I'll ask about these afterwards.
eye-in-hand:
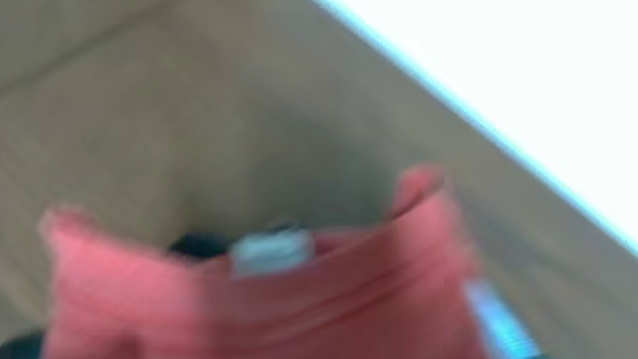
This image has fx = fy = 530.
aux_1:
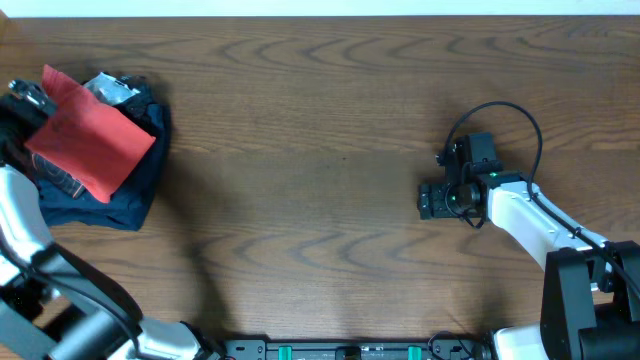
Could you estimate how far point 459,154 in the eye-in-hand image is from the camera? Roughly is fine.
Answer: 0.46 meters
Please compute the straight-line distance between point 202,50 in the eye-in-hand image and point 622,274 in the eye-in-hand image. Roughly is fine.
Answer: 0.41 meters
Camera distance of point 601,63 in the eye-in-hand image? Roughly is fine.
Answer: 0.39 meters
